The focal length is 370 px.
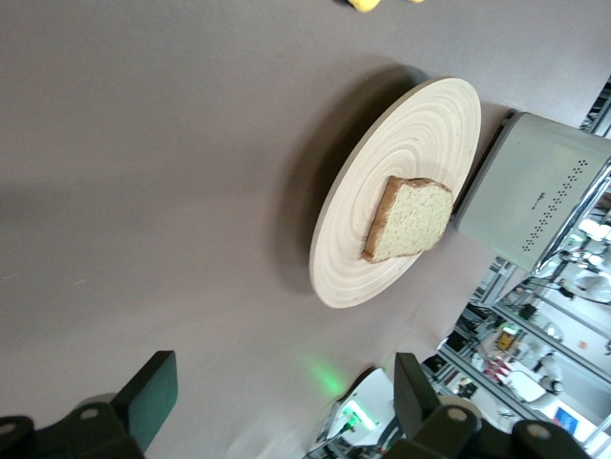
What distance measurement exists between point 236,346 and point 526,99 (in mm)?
665

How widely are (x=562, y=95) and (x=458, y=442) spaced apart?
98.4 centimetres

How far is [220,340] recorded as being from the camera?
400mm

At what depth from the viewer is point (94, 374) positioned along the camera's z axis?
0.985 ft

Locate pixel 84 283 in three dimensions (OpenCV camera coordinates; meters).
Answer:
(-0.154, 0.034, 0.253)

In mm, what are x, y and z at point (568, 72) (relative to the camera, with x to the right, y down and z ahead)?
(545, -338, 769)

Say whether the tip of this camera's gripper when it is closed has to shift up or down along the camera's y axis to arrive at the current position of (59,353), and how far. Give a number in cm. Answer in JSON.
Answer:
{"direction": "down", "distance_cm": 2.5}

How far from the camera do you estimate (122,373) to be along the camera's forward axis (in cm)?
32.3

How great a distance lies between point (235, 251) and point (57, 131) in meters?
0.176

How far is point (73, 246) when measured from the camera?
23.4 centimetres

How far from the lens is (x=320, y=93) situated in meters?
0.313

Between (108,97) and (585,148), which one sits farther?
(585,148)

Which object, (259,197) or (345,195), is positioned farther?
(345,195)

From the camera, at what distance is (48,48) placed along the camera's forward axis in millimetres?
176

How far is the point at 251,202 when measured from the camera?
32.4cm

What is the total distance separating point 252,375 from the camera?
0.493m

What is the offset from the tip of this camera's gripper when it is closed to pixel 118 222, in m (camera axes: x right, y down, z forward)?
(-0.117, -0.070, 0.083)

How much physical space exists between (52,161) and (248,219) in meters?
0.160

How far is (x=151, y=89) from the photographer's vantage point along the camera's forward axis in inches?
8.59

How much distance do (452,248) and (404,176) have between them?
440mm

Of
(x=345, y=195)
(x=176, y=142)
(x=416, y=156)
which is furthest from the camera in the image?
(x=416, y=156)

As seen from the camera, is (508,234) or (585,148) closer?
(585,148)

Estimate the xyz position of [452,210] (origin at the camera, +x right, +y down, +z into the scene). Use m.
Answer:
(0.279, -0.044, 0.713)

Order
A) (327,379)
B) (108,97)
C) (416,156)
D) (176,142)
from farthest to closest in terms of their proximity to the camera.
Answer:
(327,379), (416,156), (176,142), (108,97)

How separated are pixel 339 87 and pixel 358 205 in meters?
0.142

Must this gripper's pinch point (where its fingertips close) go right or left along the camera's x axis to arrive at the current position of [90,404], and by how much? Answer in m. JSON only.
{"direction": "left", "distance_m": 0.054}

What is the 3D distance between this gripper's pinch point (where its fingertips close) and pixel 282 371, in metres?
0.415
